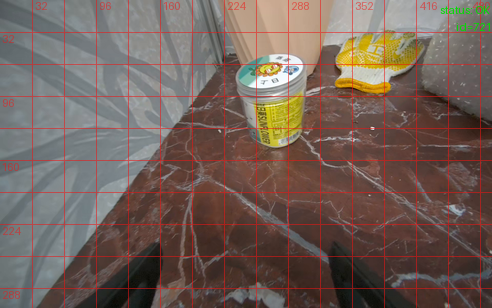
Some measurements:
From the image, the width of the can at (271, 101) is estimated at 74 millimetres.
